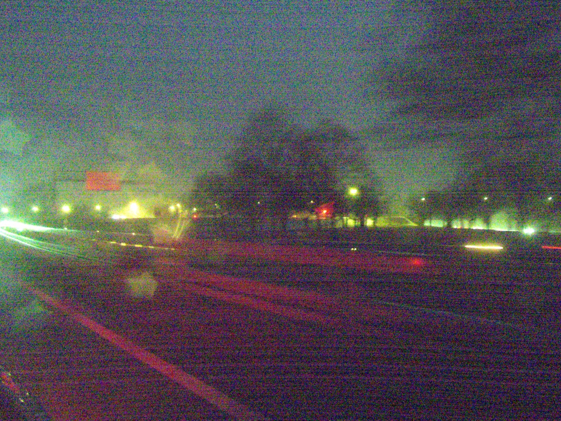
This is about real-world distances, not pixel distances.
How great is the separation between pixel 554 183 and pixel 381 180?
107 feet

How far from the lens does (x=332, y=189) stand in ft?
125

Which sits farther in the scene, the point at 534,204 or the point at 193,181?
the point at 193,181

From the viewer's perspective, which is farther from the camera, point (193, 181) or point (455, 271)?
point (193, 181)

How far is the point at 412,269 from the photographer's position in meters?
11.5

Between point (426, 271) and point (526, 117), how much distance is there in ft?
17.5

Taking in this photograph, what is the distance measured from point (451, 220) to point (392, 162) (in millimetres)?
64238

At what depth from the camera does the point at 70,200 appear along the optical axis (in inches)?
1762

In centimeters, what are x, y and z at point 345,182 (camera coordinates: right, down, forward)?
(657, -272, 3510)

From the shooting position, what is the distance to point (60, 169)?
4409 cm

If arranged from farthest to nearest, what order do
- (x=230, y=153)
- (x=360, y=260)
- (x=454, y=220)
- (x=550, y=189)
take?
1. (x=454, y=220)
2. (x=230, y=153)
3. (x=360, y=260)
4. (x=550, y=189)

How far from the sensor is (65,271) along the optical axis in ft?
32.5

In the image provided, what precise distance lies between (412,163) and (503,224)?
222cm

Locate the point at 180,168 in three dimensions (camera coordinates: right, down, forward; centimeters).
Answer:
(-1385, -563, 4904)

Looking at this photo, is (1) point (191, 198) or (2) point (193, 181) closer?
(1) point (191, 198)

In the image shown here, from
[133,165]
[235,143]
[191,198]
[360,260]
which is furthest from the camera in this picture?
[191,198]

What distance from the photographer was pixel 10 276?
9.14 metres

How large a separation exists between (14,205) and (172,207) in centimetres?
3220

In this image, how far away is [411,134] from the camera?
904cm

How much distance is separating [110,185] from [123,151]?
15.0 feet

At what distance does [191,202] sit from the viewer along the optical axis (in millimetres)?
56057

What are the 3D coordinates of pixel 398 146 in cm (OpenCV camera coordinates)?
(287, -150, 841)

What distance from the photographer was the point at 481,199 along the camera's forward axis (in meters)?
53.1
